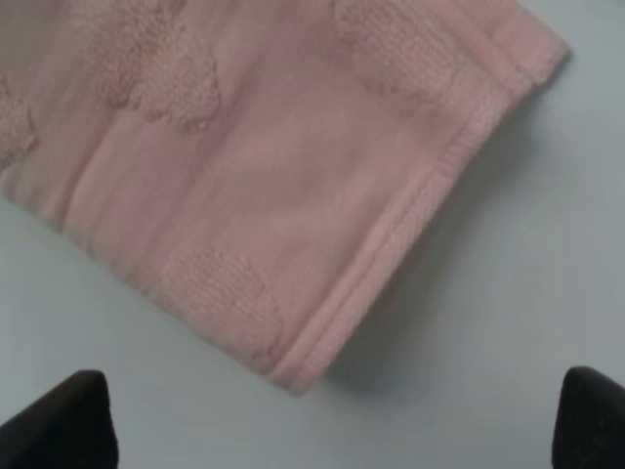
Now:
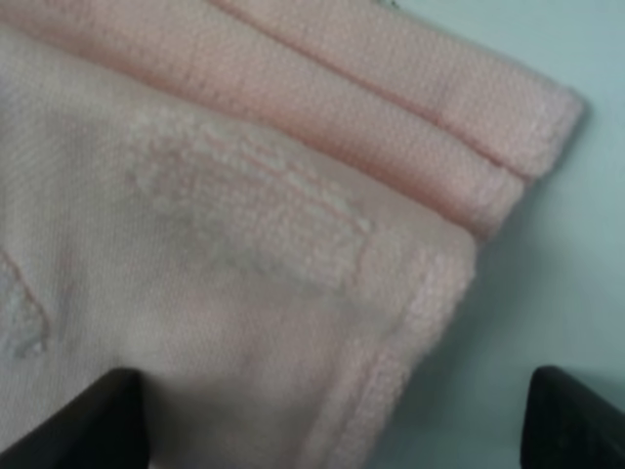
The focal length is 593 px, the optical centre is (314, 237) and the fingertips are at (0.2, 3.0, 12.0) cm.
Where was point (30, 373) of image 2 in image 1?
[186, 145]
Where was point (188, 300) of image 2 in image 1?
[325, 106]
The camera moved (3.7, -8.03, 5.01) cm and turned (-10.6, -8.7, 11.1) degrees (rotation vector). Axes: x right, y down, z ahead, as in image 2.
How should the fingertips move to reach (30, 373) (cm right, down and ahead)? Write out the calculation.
In image 1: (186, 145)
Lens distortion: small
With the camera's turn undone = (186, 145) rotated by (10.6, 8.7, -11.1) degrees = (248, 51)
Parallax in y = 51 - 373 = -322 px
Pixels from centre = 51 - 237 = -186 px
Depth = (focal length · move down - pixels from centre · move ahead) / parallax = (593 · (-8.03) - (-186) · 5.01) / (-322) = (-4761.79 - (-931.86)) / (-322) = -3829.93 / (-322) = 11.9 cm
Right of the camera = (x - centre x) · depth / focal length = (30 - 314) · 11.9 / 593 = -5.7 cm
Down from the camera = (y - centre y) · depth / focal length = (373 - 237) · 11.9 / 593 = 2.7 cm
From the fingertips = (right, down, depth) - fingertips = (-5.7, 2.7, 11.9) - (0.2, 3.0, 12.0) = (-5.9, -0.3, -0.1) cm
Between the fingers? no
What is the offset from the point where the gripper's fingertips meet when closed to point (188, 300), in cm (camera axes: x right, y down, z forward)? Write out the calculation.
In image 1: (325, 106)
Lens distortion: small
With the camera's turn undone = (325, 106) rotated by (10.6, 8.7, -11.1) degrees = (381, -26)
Parallax in y = -26 - 300 = -326 px
Pixels from centre = -26 - 237 = -263 px
Depth = (focal length · move down - pixels from centre · move ahead) / parallax = (593 · (-8.03) - (-263) · 5.01) / (-326) = (-4761.79 - (-1317.63)) / (-326) = -3444.16 / (-326) = 10.6 cm
Right of the camera = (x - centre x) · depth / focal length = (188 - 314) · 10.6 / 593 = -2.3 cm
Down from the camera = (y - centre y) · depth / focal length = (300 - 237) · 10.6 / 593 = 1.1 cm
From the fingertips = (right, down, depth) - fingertips = (-2.3, 1.1, 10.6) - (0.2, 3.0, 12.0) = (-2.5, -1.9, -1.4) cm
Between the fingers? no
